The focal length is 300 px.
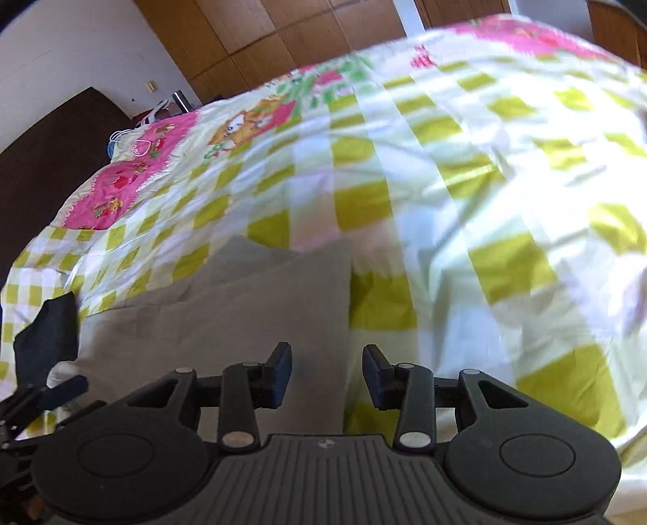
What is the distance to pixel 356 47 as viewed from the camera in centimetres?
169.8

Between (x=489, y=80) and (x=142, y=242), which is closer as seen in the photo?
(x=489, y=80)

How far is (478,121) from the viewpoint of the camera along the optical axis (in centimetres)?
29.0

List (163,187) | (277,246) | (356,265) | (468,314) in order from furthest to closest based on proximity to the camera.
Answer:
(163,187), (277,246), (356,265), (468,314)

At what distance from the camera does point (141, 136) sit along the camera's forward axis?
107.5 centimetres

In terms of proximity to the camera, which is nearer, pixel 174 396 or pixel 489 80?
pixel 174 396

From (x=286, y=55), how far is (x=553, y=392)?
7.897 feet

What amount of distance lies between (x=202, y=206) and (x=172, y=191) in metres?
0.220

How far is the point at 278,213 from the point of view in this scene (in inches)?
12.80

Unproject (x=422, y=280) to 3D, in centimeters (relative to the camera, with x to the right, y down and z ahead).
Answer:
(7.1, 0.0, 21.5)

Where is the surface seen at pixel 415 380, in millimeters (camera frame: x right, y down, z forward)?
(27, 30, 85)

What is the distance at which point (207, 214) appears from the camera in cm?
41.5

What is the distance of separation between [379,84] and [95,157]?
4.264 feet

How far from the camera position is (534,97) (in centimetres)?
27.4

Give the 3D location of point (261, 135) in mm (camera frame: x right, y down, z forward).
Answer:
(-132, -293, 551)

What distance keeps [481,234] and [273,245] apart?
193mm

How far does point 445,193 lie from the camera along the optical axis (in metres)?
0.250

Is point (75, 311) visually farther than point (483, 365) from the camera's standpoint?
Yes

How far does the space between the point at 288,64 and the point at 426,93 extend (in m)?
1.982

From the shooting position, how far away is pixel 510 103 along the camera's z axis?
285mm

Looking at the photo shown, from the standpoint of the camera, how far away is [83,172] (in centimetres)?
94.5

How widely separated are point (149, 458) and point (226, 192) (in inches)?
17.53

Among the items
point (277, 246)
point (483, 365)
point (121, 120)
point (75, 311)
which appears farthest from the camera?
point (121, 120)
